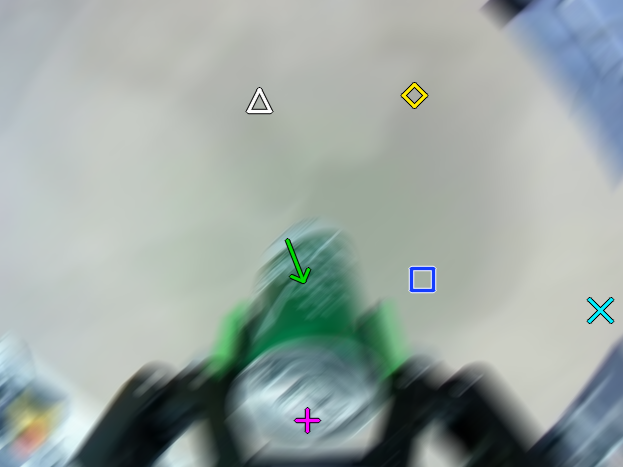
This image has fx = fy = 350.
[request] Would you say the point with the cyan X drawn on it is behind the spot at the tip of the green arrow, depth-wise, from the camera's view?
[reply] Yes.
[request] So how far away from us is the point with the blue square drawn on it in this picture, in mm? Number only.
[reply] 315
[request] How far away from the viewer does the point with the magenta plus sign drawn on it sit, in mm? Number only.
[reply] 114
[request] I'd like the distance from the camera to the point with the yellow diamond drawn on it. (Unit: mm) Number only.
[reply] 273
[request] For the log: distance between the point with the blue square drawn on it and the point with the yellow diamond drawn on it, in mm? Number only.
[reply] 165
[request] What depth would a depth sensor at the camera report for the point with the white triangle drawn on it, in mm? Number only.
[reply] 261
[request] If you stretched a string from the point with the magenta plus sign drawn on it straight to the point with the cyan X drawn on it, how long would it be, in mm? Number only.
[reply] 479
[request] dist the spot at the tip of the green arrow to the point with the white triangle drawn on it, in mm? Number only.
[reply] 183
